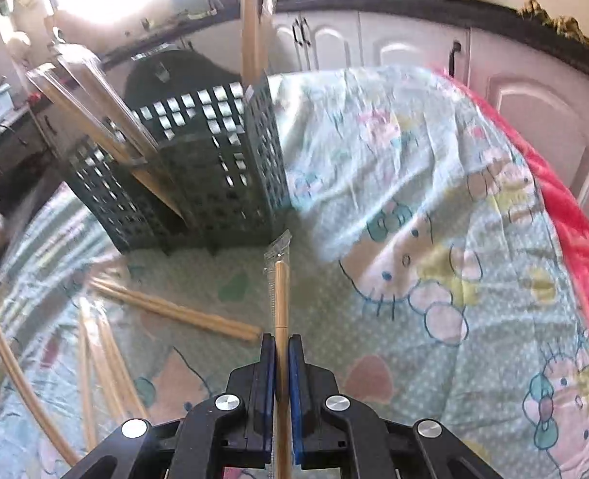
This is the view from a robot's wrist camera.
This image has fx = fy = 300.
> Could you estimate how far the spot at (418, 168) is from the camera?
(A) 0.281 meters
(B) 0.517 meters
A
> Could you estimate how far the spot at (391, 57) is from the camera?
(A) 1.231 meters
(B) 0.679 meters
B
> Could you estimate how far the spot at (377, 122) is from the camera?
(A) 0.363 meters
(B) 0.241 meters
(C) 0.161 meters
A
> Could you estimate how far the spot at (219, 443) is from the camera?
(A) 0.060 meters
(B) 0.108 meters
A
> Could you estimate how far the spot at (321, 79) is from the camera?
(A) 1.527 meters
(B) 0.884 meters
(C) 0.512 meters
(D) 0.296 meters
C
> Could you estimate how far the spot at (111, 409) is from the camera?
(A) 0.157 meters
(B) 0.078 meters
A
